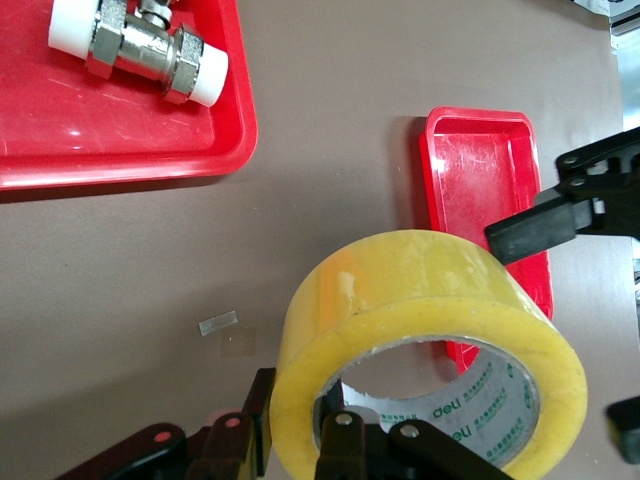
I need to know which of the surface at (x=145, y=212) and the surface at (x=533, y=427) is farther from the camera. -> The surface at (x=145, y=212) is more distant.
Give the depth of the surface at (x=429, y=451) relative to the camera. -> 10.0 centimetres.
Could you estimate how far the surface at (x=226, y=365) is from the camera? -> I'd estimate 32.6 centimetres.
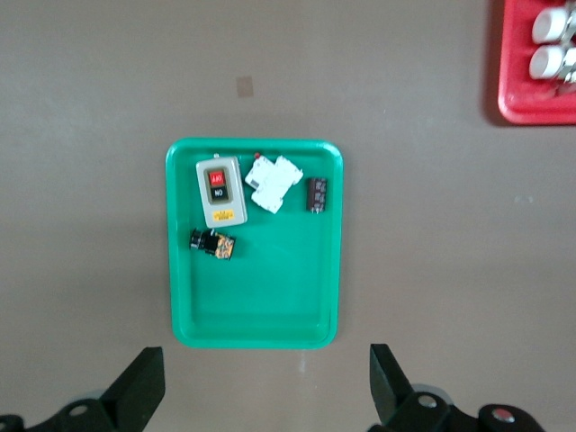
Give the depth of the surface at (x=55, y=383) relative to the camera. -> 60.1 centimetres.
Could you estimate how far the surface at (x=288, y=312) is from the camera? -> I'd estimate 58.4 centimetres.
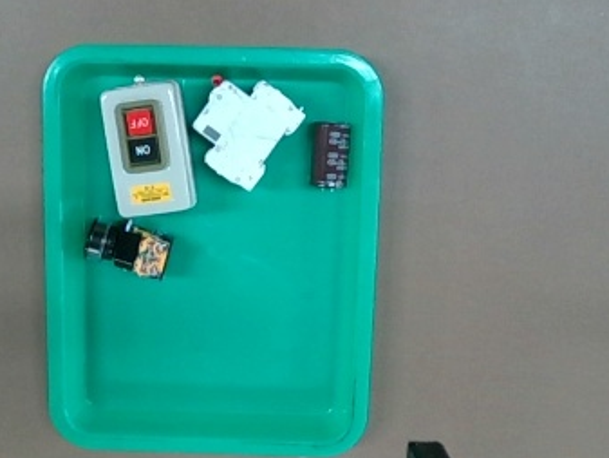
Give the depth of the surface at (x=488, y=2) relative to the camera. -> 55.9 centimetres.
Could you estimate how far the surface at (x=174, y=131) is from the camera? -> I'd estimate 51.5 centimetres.
